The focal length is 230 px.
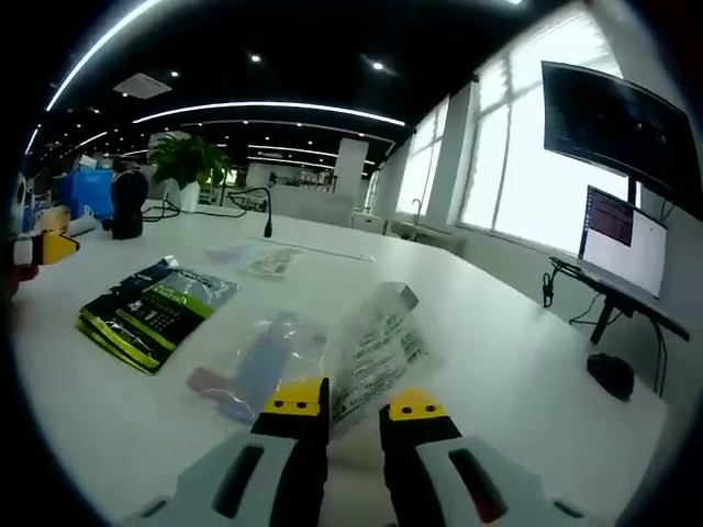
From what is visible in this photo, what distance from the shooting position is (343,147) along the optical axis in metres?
4.57

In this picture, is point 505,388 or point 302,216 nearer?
point 505,388

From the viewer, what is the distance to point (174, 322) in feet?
0.45

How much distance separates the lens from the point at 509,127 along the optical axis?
1276 mm

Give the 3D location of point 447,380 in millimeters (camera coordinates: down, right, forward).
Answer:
(93, 71, 172)

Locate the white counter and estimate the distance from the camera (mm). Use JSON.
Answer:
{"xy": [527, 362], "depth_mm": 213}

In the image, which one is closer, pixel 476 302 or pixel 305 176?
pixel 476 302

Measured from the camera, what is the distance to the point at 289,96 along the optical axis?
3041mm

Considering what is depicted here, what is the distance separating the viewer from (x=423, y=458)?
0.165 ft

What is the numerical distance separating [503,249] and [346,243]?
1196 millimetres

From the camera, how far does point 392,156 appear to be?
16.130 feet

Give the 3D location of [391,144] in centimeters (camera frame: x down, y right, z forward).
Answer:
(-285.7, 62.5, 468.8)

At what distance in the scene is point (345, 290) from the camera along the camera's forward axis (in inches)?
12.34

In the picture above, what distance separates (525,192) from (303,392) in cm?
162.8

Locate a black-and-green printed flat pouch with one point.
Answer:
[148, 313]

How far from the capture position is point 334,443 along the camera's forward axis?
0.328 feet

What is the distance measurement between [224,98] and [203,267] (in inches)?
184.41

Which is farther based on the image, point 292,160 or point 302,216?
point 292,160

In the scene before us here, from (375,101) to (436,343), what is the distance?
13.513ft
